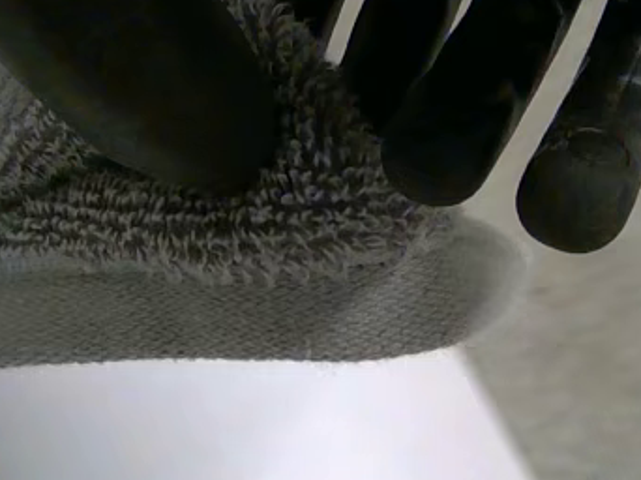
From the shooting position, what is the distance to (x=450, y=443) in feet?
2.09

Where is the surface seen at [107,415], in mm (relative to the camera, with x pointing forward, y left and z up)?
(397, 114, -94)

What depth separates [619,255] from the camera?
2.150 ft

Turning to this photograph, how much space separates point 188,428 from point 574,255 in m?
0.41

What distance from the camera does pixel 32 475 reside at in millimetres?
352

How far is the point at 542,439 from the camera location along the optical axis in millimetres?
721

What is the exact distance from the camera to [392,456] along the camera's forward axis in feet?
1.85

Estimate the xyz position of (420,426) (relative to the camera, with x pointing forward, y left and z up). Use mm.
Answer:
(612, -84, -156)

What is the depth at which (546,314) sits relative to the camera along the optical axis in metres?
0.70

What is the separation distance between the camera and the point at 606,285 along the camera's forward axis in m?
0.67

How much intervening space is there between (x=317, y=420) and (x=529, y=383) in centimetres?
28.9

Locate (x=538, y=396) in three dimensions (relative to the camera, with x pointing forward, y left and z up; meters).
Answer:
(0.716, -0.214, -0.154)

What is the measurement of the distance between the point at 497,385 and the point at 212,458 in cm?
38.5

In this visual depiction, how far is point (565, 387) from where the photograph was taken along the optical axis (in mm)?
701

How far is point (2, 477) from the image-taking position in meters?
0.34

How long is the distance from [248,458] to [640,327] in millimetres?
393
